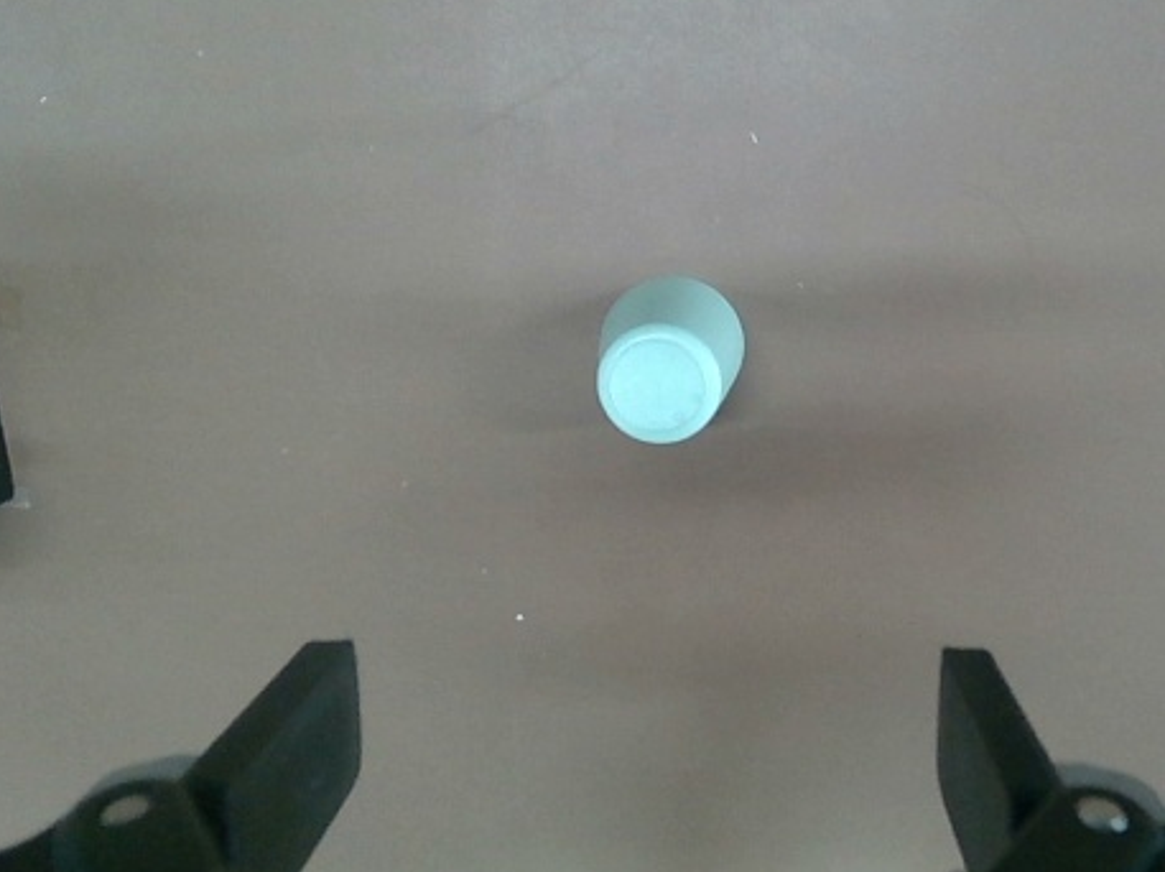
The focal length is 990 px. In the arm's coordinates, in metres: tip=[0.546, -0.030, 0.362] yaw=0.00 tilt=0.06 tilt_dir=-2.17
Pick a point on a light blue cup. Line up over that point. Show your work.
Light blue cup: pixel (671, 335)
Where the gripper would land: (716, 333)
Gap right in the image ~ -0.020 m
Gap up in the image ~ 0.005 m
Image right, in the arm's axes = (cos(yaw), sin(yaw)) = (cos(0.00), sin(0.00)) = (1.000, 0.000)
Image up, in the arm's axes = (-sin(yaw), cos(yaw)) = (0.000, 1.000)
Move = gap right * image right + gap up * image up = -0.020 * (1.000, 0.000) + 0.005 * (0.000, 1.000) = (-0.020, 0.005) m
New position = tip + move = (0.546, -0.030) + (-0.020, 0.005) = (0.526, -0.025) m
Length of the move = sqrt((-0.020)**2 + 0.005**2) = 0.021 m
Already lined up (within 0.02 m)? 0.021 >= 0.02, so no
